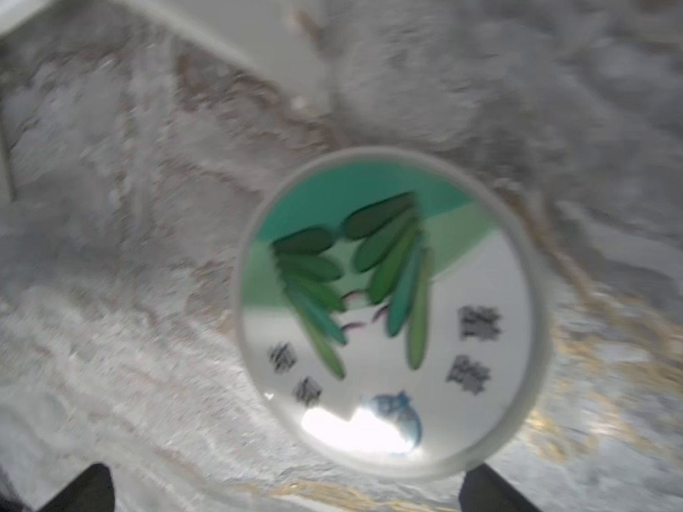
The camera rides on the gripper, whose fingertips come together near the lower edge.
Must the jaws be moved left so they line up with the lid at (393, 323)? no
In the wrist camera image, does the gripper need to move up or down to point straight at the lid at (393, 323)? up
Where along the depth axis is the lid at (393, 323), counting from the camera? 122 millimeters
